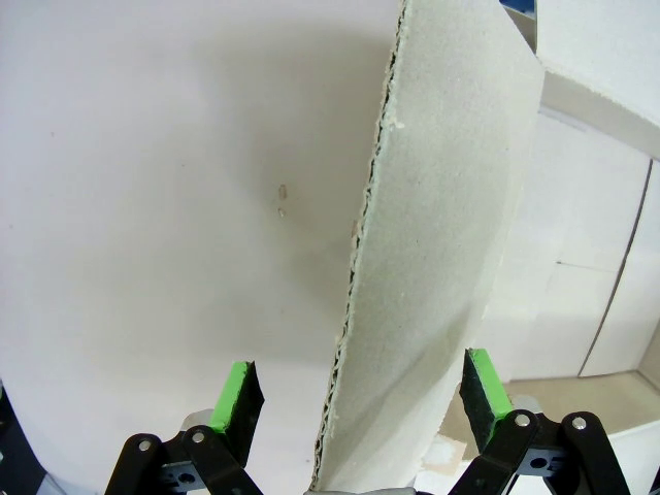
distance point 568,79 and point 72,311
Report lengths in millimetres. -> 397 mm
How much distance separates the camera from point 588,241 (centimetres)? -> 28.2 cm
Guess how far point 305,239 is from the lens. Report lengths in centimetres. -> 26.6 cm
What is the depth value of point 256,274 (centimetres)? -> 27.2 cm
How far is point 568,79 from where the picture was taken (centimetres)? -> 15.0 cm
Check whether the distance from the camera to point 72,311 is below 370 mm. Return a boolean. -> true
